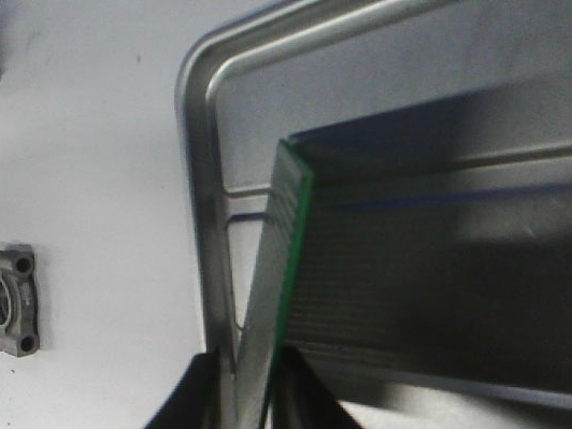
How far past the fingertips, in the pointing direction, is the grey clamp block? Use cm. roughly 14.6 centimeters
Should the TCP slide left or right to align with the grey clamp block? left
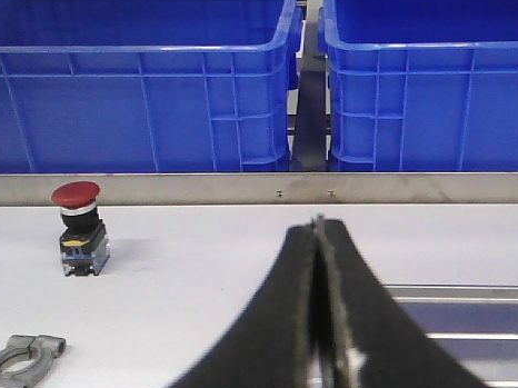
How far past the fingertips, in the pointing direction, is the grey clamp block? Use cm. roughly 20.2 centimeters
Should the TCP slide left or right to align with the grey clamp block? left
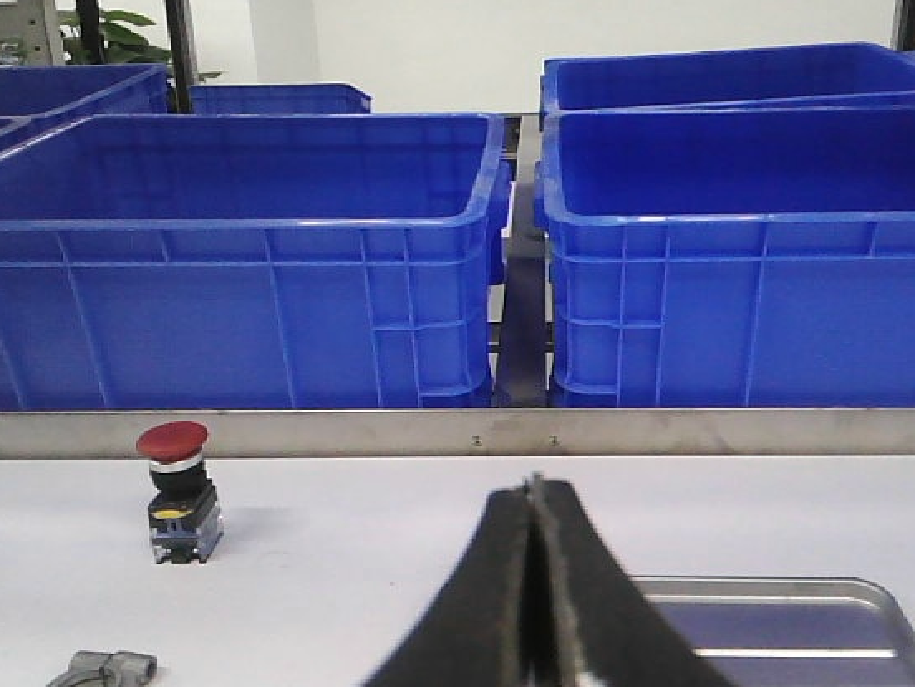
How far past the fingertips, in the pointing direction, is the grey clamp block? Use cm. roughly 20.1 centimeters
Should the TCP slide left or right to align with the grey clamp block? left
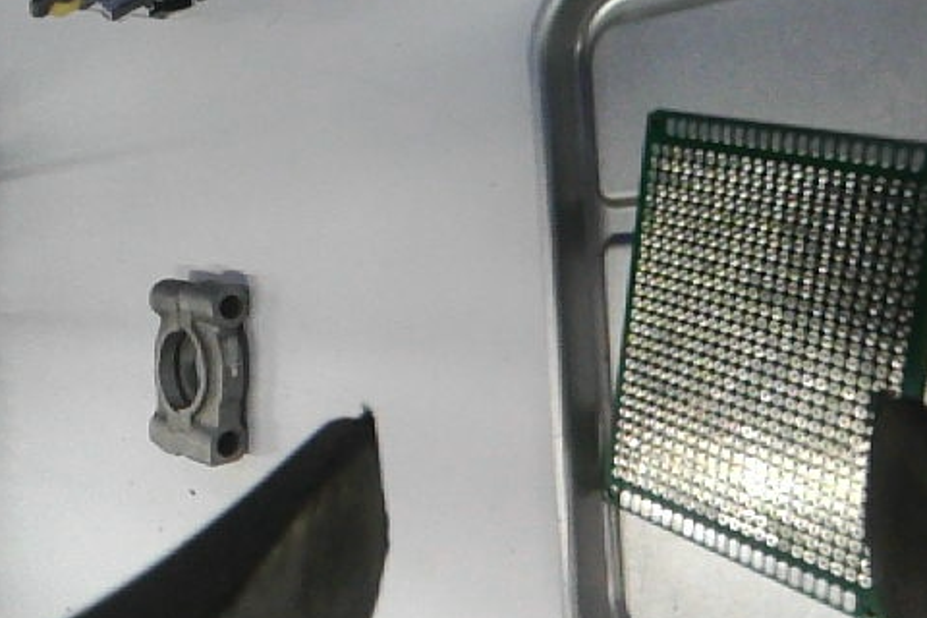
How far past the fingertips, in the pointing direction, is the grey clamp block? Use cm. roughly 15.2 centimeters
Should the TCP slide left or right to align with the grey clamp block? left
